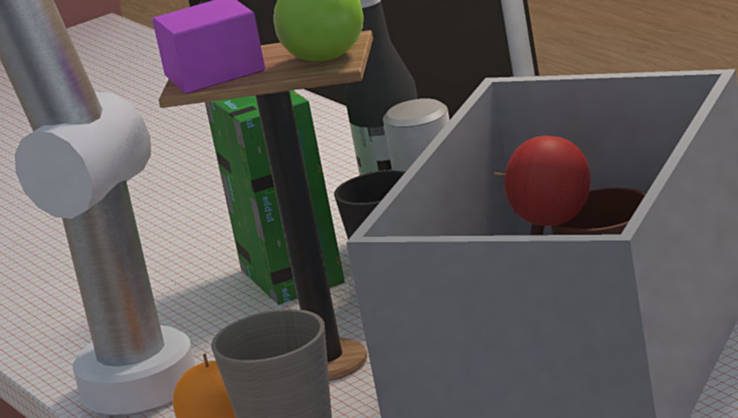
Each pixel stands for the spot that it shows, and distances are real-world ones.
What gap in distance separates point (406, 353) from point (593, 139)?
29.8 cm

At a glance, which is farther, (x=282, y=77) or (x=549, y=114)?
(x=549, y=114)

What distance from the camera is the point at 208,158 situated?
7.541 ft

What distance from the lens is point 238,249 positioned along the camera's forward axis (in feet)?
6.633

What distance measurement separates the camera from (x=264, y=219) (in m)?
1.927

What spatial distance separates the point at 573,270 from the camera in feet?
5.117

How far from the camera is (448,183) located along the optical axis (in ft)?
5.795

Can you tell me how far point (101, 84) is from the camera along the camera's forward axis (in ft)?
8.426

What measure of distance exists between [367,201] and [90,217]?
25.9 centimetres

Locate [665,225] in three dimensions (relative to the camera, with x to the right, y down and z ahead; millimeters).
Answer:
(200, 11, 1609)

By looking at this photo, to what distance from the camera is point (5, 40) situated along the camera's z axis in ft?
5.688

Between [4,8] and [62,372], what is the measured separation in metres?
0.333

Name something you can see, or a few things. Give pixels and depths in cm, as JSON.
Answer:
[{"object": "block", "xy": [209, 44], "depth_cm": 170.6}]

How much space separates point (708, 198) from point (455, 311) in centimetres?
22.7

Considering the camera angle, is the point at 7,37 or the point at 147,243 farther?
the point at 147,243

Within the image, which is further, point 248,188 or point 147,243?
point 147,243

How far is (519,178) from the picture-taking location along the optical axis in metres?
1.738

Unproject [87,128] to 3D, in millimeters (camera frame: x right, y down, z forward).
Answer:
(-207, -59, 1747)
